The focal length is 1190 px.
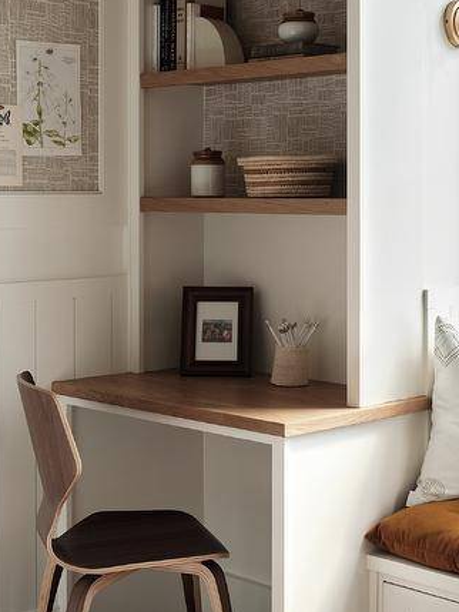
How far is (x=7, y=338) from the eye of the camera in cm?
311

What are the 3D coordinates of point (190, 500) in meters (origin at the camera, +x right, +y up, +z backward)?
(-0.12, -0.57, -3.54)

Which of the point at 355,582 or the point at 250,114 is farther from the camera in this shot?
the point at 250,114

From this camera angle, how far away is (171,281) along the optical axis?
346 centimetres

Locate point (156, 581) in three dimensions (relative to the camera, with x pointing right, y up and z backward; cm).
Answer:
(-21, -80, -347)

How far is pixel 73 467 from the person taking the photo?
2.62m

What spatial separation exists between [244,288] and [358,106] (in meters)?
0.78

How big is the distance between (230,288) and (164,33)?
29.0 inches

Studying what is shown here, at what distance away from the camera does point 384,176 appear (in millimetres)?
2824

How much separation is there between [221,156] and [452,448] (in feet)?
3.56

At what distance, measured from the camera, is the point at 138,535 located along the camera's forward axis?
283 centimetres

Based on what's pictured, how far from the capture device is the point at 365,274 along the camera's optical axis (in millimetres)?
2792

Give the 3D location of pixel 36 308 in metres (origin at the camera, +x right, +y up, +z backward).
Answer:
(-0.51, -0.01, -3.17)

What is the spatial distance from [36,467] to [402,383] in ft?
3.30

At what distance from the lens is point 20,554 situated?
10.4 feet

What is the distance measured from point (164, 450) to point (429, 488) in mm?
888

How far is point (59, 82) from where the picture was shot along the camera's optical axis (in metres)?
3.19

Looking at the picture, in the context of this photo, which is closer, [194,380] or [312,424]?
[312,424]

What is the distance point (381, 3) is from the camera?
2786 mm

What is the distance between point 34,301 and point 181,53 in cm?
79
